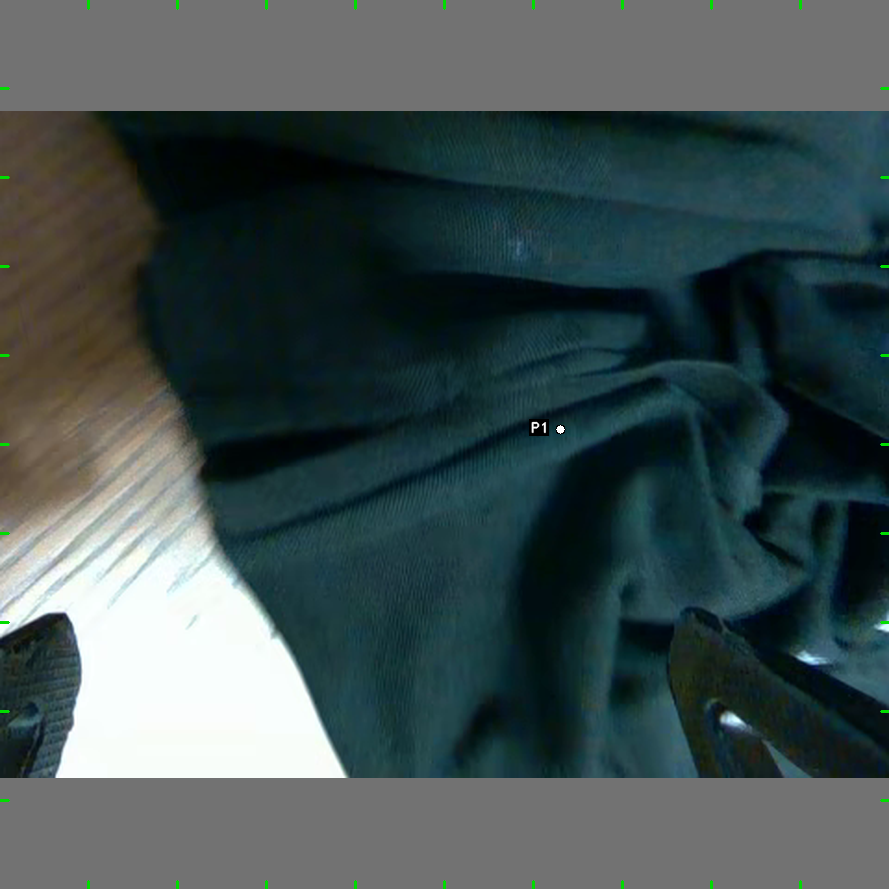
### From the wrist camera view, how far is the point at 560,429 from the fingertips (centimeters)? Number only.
9.4

